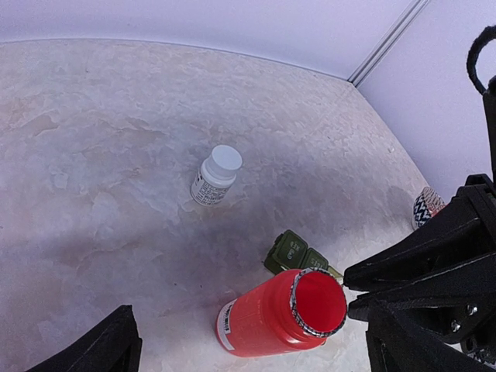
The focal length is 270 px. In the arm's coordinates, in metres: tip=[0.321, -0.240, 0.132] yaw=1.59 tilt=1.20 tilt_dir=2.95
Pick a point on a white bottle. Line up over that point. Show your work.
White bottle: at (217, 174)
Spot straight below the gripper: (178, 347)
Error right in the image ≈ 0.007 m
Error up in the image ≈ 0.137 m
Image right, in the arm's axes = (cos(yaw), sin(yaw)) = (cos(1.59), sin(1.59)) = (-0.019, 1.000)
Image up, in the arm's axes = (-sin(yaw), cos(yaw)) = (-1.000, -0.019)
Move = error right * image right + error up * image up = 0.007 * (-0.019, 1.000) + 0.137 * (-1.000, -0.019) = (-0.137, 0.004) m
New position = tip + move = (0.321, -0.240) + (-0.137, 0.004) = (0.184, -0.236) m
Distance to move = sqrt((-0.137)^2 + 0.004^2) = 0.137 m
Lined up before the move (within 0.02 m)? 0.137 >= 0.02, so no
